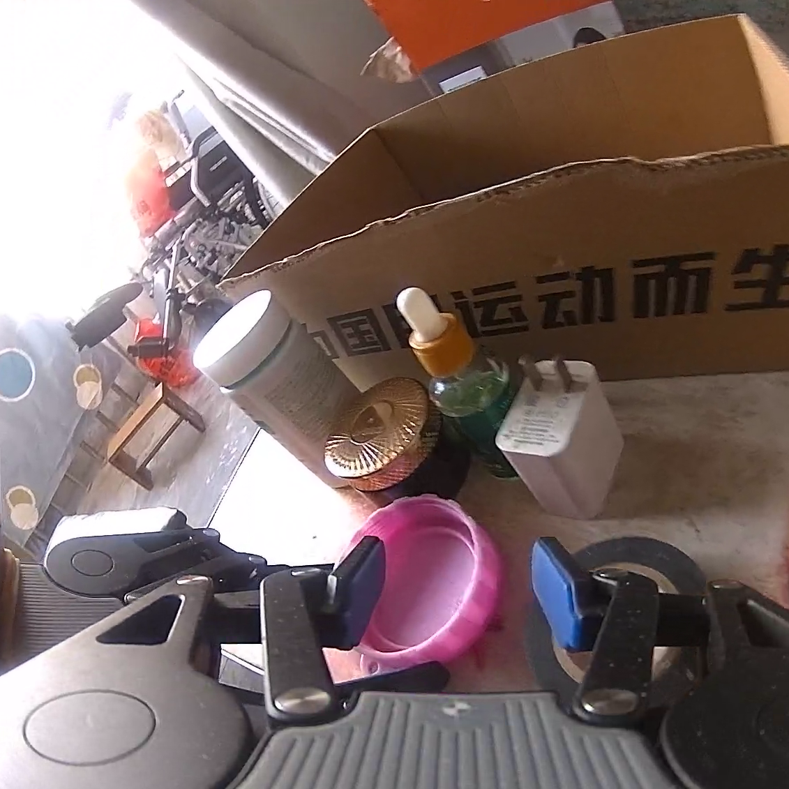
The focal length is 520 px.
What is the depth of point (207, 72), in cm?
99.7
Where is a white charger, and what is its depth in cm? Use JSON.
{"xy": [559, 436], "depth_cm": 18.4}
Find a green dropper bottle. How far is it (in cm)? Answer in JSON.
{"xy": [474, 388], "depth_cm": 20.6}
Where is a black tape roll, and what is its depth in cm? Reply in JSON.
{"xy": [672, 568], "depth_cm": 16.9}
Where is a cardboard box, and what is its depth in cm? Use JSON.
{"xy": [637, 206], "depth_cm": 16.1}
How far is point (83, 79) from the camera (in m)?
1.44
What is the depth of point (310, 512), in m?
0.30
